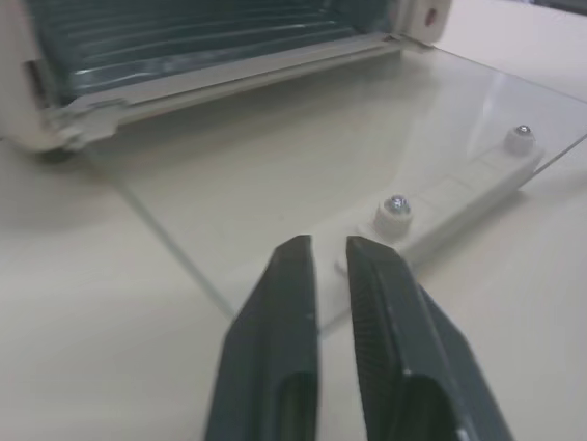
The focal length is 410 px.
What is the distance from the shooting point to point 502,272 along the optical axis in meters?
0.171

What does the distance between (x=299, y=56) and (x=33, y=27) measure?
0.134 metres

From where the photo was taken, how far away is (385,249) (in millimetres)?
85

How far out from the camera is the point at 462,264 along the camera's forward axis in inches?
6.88

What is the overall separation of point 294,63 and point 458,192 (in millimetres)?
125

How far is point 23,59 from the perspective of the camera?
0.162 m

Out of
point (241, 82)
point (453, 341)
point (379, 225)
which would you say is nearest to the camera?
point (453, 341)

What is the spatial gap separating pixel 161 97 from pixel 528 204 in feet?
0.623

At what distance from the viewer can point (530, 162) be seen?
0.194 metres

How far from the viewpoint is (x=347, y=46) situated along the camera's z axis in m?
0.271

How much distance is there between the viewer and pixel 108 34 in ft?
0.851

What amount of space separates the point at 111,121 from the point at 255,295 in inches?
5.80

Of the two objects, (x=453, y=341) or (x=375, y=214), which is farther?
(x=375, y=214)

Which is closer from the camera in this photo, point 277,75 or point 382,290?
point 382,290

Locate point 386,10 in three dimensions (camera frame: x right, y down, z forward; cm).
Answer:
(6.9, -15.7, 30.4)

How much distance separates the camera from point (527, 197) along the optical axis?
0.209 meters

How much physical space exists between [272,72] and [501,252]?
0.152m

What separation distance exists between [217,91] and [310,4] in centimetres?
20.0

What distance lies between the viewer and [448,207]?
0.168m

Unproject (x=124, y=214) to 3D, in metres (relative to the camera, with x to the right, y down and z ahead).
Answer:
(-0.076, -0.003, 0.187)

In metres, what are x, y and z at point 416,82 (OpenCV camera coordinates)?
(0.093, -0.105, 0.309)

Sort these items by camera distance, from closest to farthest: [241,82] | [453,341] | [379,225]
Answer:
[453,341]
[379,225]
[241,82]

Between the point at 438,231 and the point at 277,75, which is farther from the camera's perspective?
the point at 277,75
